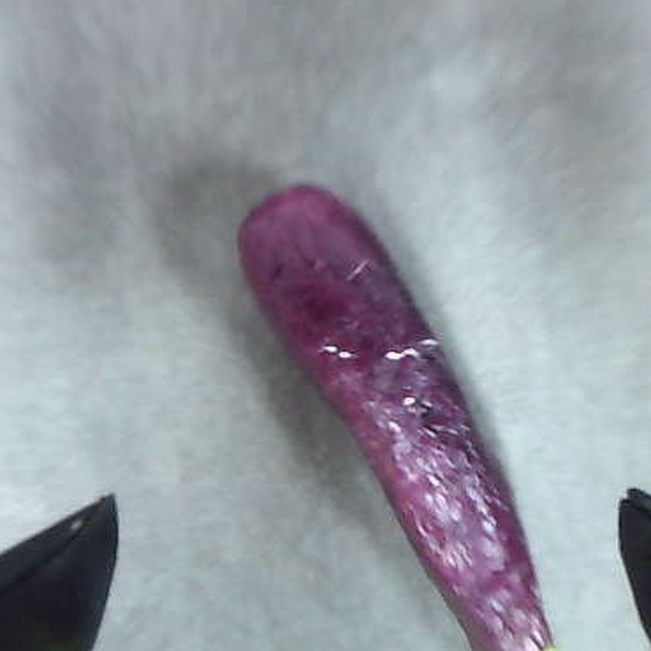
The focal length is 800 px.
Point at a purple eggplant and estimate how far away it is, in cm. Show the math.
Location: (326, 282)
Opposite edges: (378, 477), (471, 421)
Span in pixels = √((471 - 378)² + (477 - 421)²) = 109 px
Physical span ≈ 3.0 cm
Depth = focal length · physical span / span in pixels = 800 · 3.0 / 109 = 22.0 cm
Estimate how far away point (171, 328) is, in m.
0.241
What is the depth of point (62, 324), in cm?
23.8
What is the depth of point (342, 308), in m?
0.207
